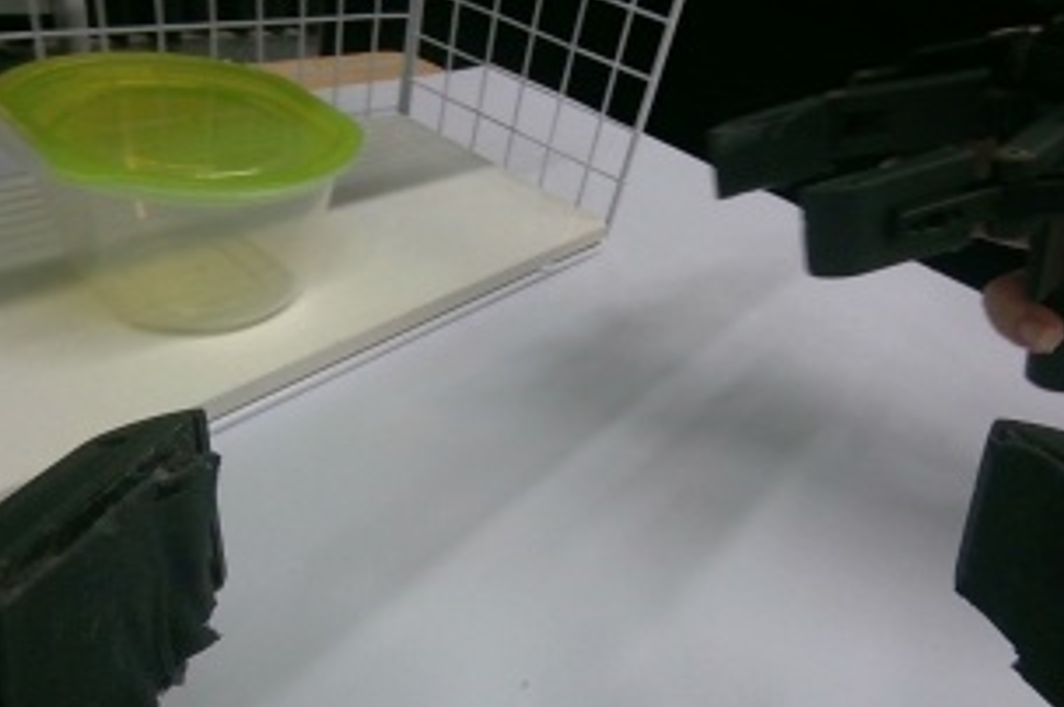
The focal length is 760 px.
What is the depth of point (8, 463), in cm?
20.0
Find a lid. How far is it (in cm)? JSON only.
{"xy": [176, 127], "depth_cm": 24.9}
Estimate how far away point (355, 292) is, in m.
0.30
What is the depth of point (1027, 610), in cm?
8.0
